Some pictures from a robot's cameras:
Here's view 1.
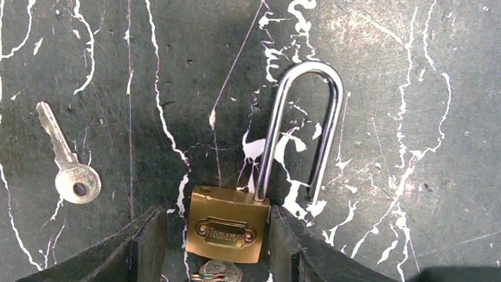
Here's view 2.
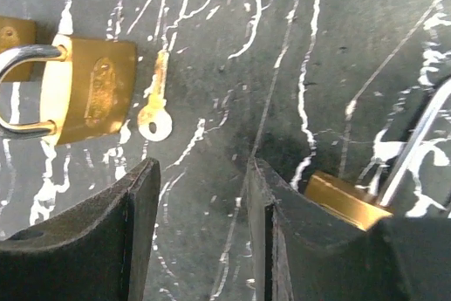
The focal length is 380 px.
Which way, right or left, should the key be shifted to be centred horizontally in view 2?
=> right
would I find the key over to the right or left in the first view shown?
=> left
